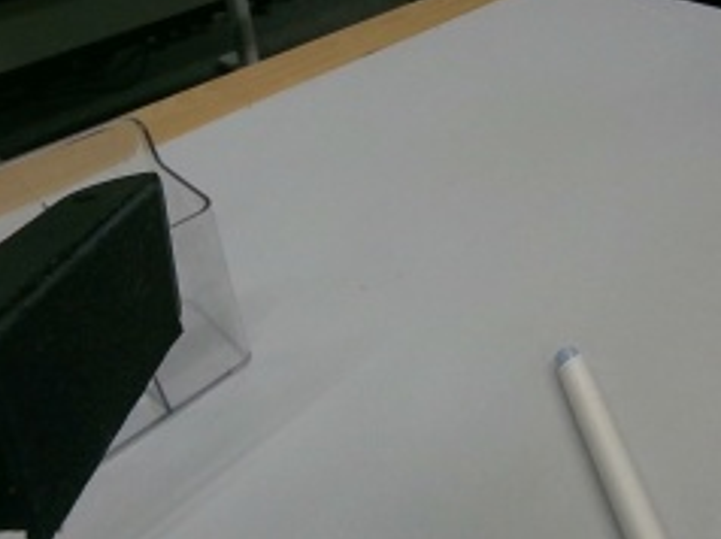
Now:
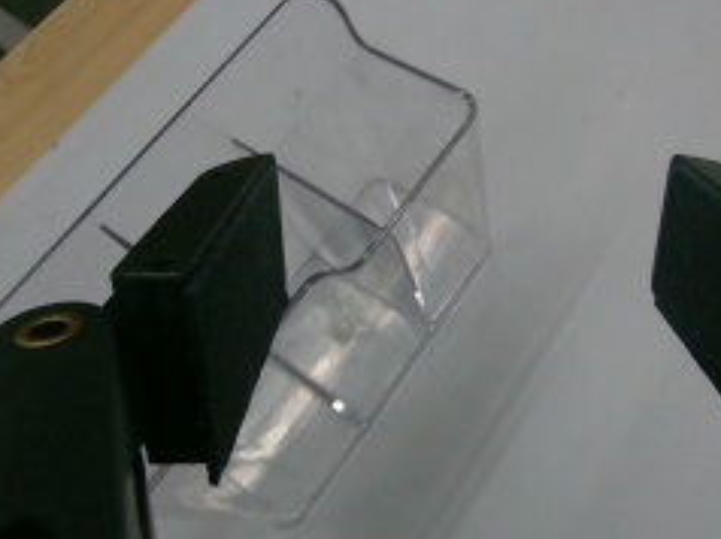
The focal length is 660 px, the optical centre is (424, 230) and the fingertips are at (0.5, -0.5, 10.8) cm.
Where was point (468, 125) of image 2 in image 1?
[200, 213]
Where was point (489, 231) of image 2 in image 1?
[249, 349]
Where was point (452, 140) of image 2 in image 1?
[186, 218]
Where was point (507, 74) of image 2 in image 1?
[316, 250]
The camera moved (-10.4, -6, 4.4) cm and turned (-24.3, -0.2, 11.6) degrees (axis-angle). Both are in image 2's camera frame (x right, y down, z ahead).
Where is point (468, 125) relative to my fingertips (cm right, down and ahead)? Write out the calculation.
Match in image 1: (200, 213)
Lens distortion: small
Corrected for the turn = (200, 213) rotated by (24.3, 0.2, -11.6) degrees = (153, -34)
Disparity in x = 153 − 468 = -315 px
Pixels from centre = 153 − 424 = -271 px
Depth = (focal length × move right − pixels from centre × move ahead) ÷ disparity = (660 × (-10.4) − (-271) × 4.4) ÷ (-315) = (-6864 − (-1192.4)) ÷ (-315) = -5671.6 ÷ (-315) = 18.0 cm
Right of the camera = (x − centre x) × depth ÷ focal length = (468 − 424) × 18.0 ÷ 660 = 1.2 cm
Down from the camera = (y − centre y) × depth ÷ focal length = (125 − 230) × 18.0 ÷ 660 = -2.9 cm
From the fingertips = (right, down, depth) − fingertips = (1.2, -2.9, 18.0) − (0.5, -0.5, 10.8) = (0.7, -2.4, 7.2) cm
Would closing now pinch that exact spot? no
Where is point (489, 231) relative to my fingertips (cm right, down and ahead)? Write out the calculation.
Match in image 1: (249, 349)
Lens distortion: small
Corrected for the turn = (249, 349) rotated by (24.3, 0.2, -11.6) degrees = (250, 100)
Disparity in x = 250 − 489 = -239 px
Pixels from centre = 250 − 424 = -174 px
Depth = (focal length × move right − pixels from centre × move ahead) ÷ disparity = (660 × (-10.4) − (-174) × 4.4) ÷ (-239) = (-6864 − (-765.6)) ÷ (-239) = -6098.4 ÷ (-239) = 25.5 cm
Right of the camera = (x − centre x) × depth ÷ focal length = (489 − 424) × 25.5 ÷ 660 = 2.5 cm
Down from the camera = (y − centre y) × depth ÷ focal length = (231 − 230) × 25.5 ÷ 660 = 0.0 cm
From the fingertips = (right, down, depth) − fingertips = (2.5, 0.0, 25.5) − (0.5, -0.5, 10.8) = (2.0, 0.5, 14.7) cm
Would closing now pinch that exact spot? no
